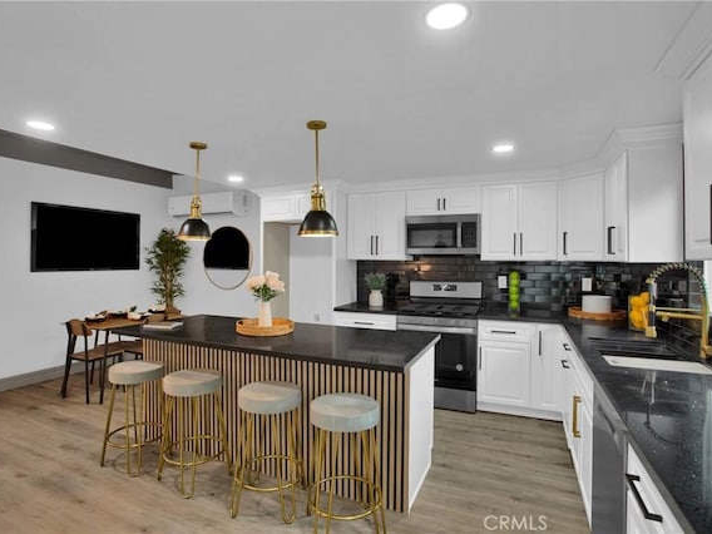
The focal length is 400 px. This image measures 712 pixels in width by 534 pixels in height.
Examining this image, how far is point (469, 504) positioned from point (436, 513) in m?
0.22

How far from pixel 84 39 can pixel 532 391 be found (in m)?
3.98

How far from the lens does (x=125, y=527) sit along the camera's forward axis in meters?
2.10

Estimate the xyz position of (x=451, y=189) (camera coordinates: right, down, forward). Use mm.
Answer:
(1010, -815, 4258)

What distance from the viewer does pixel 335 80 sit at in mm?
1995

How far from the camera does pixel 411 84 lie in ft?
6.69

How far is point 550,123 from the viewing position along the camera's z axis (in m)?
2.65

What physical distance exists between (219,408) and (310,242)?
8.52 ft

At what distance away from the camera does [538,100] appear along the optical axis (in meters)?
2.27

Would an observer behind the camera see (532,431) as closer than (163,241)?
Yes

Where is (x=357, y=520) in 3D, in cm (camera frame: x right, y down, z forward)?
(1, 141, 223)

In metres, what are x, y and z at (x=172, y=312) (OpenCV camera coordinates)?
(-2.30, 0.57, 4.93)

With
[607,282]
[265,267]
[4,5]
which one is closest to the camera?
[4,5]

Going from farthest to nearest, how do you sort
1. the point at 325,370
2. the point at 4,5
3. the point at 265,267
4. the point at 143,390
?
the point at 265,267
the point at 143,390
the point at 325,370
the point at 4,5

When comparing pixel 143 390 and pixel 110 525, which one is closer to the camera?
pixel 110 525

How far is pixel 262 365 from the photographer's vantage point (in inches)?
106

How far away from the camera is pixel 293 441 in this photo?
2515mm

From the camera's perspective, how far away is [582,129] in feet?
9.12

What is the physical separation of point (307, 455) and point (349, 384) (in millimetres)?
584

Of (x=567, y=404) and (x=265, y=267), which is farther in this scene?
(x=265, y=267)

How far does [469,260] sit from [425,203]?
2.63 feet

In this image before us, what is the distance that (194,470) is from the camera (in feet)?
8.17

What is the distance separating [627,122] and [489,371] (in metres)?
2.30
